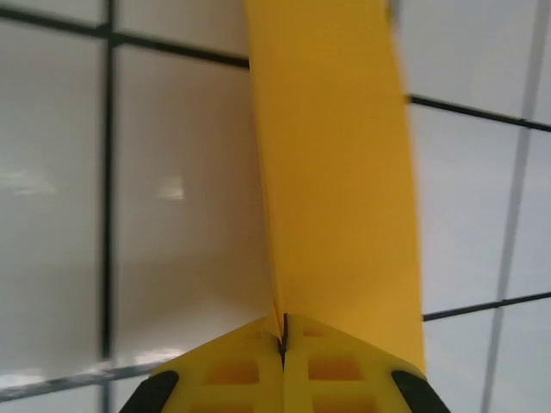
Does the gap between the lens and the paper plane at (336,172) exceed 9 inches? Nope.
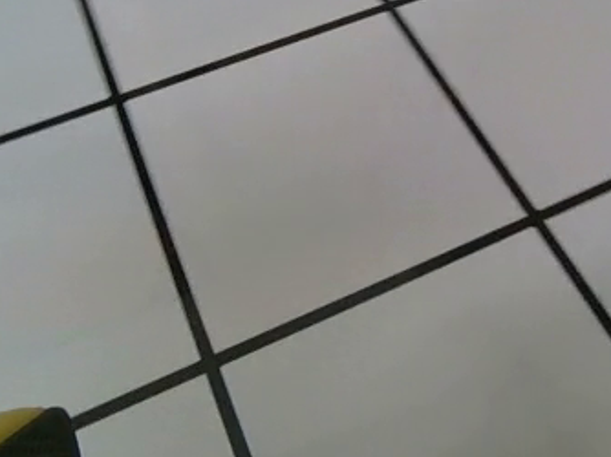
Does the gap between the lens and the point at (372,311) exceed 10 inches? Nope.
